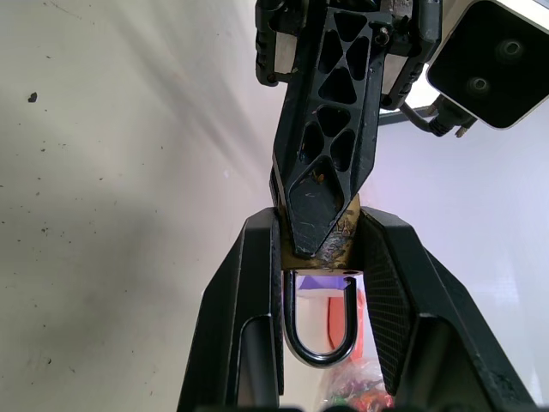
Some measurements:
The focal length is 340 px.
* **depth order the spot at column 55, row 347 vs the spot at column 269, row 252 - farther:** spot at column 55, row 347
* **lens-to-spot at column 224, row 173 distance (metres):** 0.271
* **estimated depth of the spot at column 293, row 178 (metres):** 0.086
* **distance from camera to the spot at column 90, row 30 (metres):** 0.159
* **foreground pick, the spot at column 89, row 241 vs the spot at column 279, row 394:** spot at column 279, row 394
